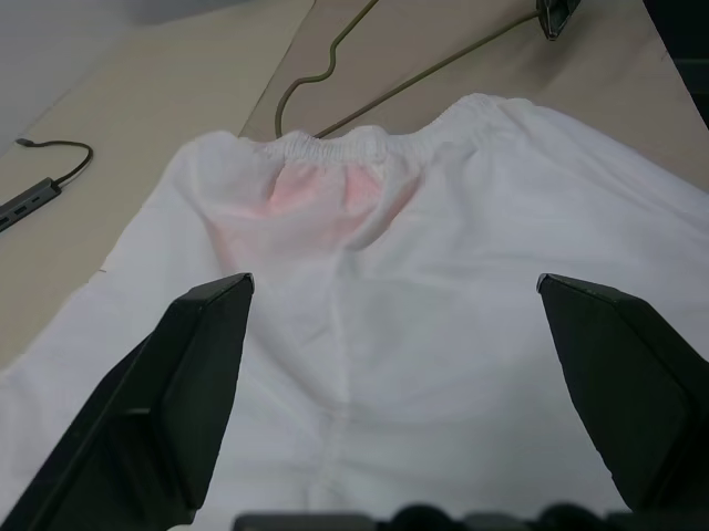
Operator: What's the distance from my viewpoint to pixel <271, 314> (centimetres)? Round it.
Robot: 28
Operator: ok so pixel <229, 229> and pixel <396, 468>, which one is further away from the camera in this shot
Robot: pixel <229, 229>
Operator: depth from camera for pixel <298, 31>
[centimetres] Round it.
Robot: 61
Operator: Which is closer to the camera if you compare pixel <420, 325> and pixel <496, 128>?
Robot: pixel <420, 325>
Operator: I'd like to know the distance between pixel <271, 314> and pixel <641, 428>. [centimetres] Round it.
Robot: 23
